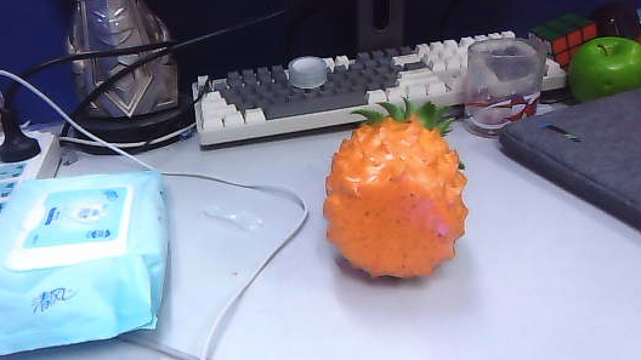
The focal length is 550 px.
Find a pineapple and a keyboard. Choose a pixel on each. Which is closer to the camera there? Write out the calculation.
Pineapple: at (396, 196), depth ≈ 34.3 cm
Keyboard: at (358, 84), depth ≈ 66.9 cm
Comparison: 34.3 < 66.9
Closer to the camera: pineapple
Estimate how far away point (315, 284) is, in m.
0.397
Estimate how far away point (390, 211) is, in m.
0.346
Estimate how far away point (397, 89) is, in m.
0.655
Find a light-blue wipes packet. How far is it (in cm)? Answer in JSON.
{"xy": [66, 261], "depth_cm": 35.3}
